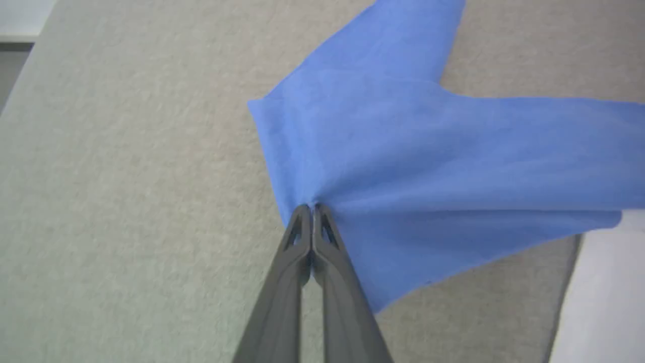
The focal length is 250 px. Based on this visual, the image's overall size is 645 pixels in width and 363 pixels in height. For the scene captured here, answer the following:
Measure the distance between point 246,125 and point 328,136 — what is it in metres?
0.059

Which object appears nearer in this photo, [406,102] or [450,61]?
[406,102]

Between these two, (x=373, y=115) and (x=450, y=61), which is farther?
(x=450, y=61)

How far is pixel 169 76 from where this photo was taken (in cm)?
18.0

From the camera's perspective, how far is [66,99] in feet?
0.610

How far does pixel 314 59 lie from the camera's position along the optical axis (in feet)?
0.547

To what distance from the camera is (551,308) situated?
0.423ft

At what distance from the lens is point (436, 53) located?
0.517 ft

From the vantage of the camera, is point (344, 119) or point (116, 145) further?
point (116, 145)

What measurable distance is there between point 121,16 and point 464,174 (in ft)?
0.981

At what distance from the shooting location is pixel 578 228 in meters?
0.128

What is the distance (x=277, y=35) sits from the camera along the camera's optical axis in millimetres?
186

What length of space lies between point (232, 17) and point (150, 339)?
0.761ft

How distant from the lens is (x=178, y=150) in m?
0.163

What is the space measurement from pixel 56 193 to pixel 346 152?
20.2 cm

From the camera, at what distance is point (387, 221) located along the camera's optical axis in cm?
13.1

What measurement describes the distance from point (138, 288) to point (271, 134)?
0.400 ft

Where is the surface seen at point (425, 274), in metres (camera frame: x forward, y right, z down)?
(0.128, 0.055, 0.050)

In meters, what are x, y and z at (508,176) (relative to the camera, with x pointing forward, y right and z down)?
(0.132, 0.103, -0.001)

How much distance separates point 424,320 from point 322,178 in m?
0.095

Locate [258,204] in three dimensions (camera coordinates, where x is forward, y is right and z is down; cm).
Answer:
(15.0, -3.7, 1.7)
